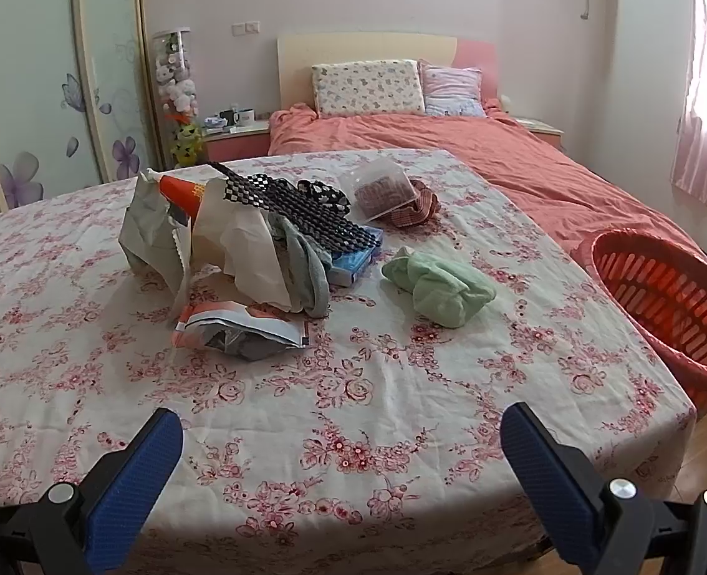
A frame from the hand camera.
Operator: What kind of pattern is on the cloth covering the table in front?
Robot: Red and pink flowers on white
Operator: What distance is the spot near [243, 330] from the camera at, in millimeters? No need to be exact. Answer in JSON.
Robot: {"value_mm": 233}
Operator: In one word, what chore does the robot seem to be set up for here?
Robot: Tidying
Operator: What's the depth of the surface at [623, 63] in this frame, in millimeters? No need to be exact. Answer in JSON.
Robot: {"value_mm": 2108}
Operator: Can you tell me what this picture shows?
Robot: Two dark gripper pads reach toward a pile of cloths, paper and packaging on a cloth-covered surface in a bedroom, with a bed behind it and a red basket to the right.
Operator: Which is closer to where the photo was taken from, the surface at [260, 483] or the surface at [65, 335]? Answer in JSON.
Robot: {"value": "surface at [260, 483]"}
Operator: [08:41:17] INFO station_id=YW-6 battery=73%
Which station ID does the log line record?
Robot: The log line records station ID YW-6.
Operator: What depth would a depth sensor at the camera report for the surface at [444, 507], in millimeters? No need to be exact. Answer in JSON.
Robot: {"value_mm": 161}
